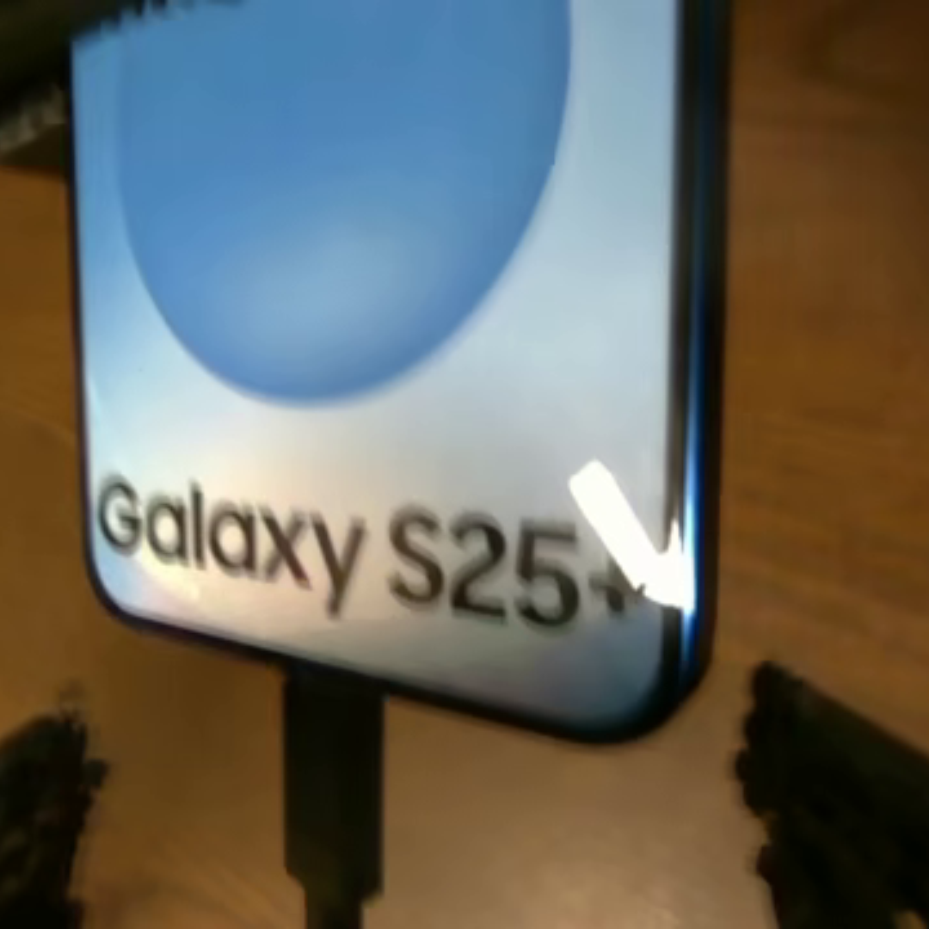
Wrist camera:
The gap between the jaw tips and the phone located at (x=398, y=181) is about 6.3 centimeters.
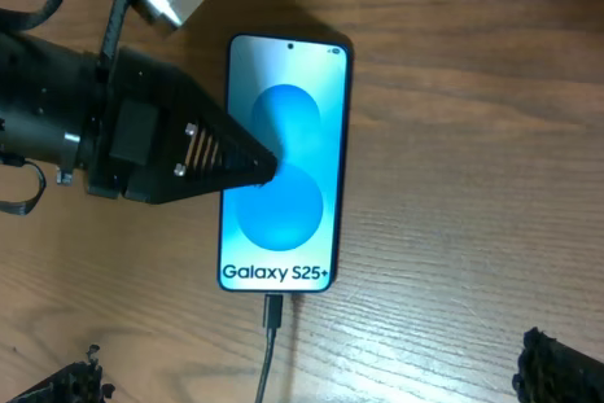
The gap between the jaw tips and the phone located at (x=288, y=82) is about 20.6 centimeters.
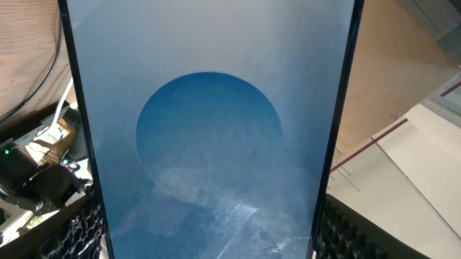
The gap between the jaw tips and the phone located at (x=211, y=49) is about 5.7 centimeters.
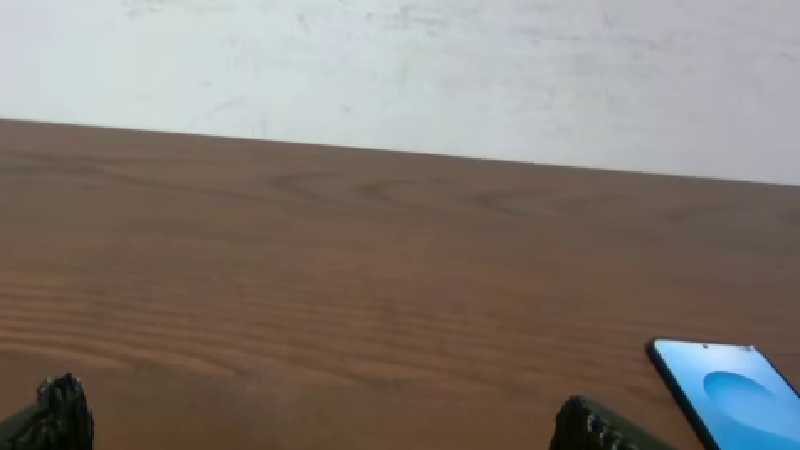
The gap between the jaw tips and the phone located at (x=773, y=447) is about 32.5 centimeters.
